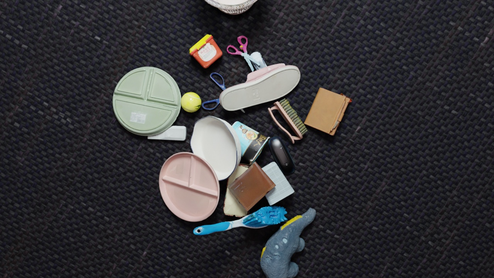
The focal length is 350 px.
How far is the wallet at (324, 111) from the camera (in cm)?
114.9
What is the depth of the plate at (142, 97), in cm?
115.4
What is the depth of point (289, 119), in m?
1.118
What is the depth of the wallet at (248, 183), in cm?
109.9
